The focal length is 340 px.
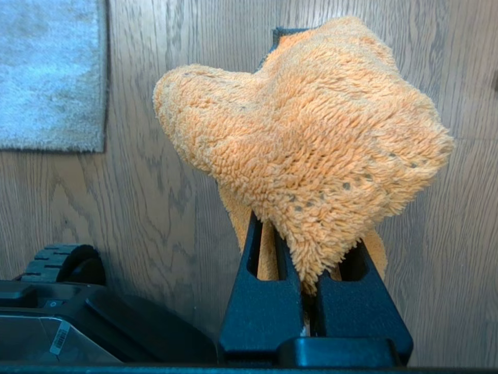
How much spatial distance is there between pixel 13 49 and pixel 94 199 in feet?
0.875

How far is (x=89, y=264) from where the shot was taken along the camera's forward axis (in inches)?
21.38

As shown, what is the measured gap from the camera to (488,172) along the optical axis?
1.714 ft

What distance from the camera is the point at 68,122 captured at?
537mm

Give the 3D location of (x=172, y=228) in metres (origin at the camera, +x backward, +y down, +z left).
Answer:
(-0.579, 0.071, 0.135)

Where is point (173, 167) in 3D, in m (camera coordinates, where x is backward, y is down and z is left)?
(-0.561, -0.032, 0.128)

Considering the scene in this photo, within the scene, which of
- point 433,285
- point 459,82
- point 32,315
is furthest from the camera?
point 433,285

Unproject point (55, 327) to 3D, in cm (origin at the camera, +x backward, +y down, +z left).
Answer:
(-34.2, 14.2, 19.7)

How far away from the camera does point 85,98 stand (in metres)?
0.538

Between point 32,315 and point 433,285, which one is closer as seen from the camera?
point 32,315

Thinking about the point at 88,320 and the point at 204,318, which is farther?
the point at 204,318

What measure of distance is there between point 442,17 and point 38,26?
632 millimetres

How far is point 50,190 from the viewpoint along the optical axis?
584mm

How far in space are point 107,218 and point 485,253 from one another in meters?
0.658

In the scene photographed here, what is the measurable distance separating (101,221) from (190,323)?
0.792 ft

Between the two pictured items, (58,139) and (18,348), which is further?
(58,139)

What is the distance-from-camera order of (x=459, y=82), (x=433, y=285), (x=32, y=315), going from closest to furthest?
(x=32, y=315) < (x=459, y=82) < (x=433, y=285)

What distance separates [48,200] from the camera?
0.588m

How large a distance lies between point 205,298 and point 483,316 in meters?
0.497

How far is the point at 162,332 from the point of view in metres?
0.470

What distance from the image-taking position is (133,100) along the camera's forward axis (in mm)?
547

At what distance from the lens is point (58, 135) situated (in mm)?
538

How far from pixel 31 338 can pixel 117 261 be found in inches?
9.98
